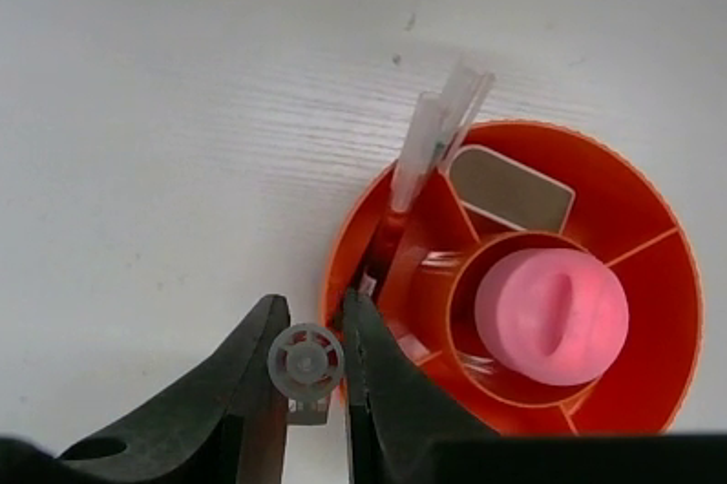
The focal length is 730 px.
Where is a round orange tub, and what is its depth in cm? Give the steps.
Pixel: (621, 223)
Endpoints: (407, 229), (698, 346)
Apparent size = sqrt((698 - 407)**2 + (346 - 229)**2) = 314 px
True size ~ 12.2 cm
Distance = focal length * true size / apparent size = 730 * 12.2 / 314 = 28.4 cm
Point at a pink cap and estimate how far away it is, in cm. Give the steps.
Pixel: (548, 305)
Endpoints: (475, 316), (627, 316)
Apparent size = 627 - 475 = 152 px
True size ~ 4.7 cm
Distance = focal length * true size / apparent size = 730 * 4.7 / 152 = 22.6 cm
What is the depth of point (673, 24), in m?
0.384
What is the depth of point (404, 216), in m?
0.276
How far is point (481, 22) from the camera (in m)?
0.378
